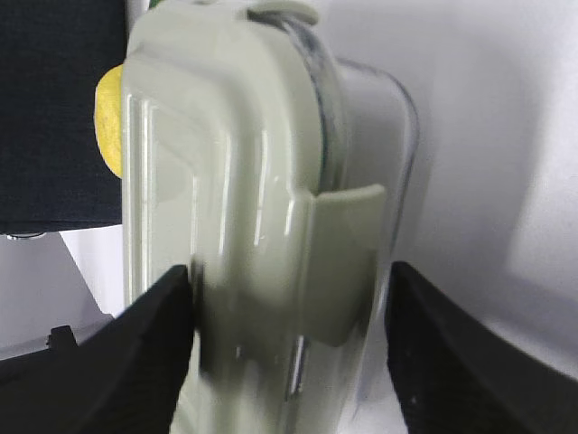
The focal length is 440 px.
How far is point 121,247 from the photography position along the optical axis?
0.427 metres

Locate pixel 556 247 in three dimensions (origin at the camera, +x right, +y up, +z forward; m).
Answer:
(0.063, -0.011, 0.106)

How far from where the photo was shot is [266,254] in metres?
0.096

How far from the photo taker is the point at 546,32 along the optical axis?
102 mm

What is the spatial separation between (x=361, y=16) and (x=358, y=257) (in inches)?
3.43

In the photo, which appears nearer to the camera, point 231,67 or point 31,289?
point 231,67

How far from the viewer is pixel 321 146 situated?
91mm

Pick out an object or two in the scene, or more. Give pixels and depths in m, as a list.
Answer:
- lunch box (245,226): 0.098 m

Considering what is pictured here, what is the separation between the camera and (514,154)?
0.365 feet

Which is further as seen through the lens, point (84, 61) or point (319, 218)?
point (84, 61)

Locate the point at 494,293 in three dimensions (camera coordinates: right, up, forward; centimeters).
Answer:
(5.5, -2.5, 12.0)

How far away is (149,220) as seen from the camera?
0.147 m

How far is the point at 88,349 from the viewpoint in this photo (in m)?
0.080

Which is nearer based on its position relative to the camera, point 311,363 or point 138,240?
point 311,363

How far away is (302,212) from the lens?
0.089 meters

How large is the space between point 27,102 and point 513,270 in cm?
31.1

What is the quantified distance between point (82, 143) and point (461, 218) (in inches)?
11.33

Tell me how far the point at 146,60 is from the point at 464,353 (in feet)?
0.364
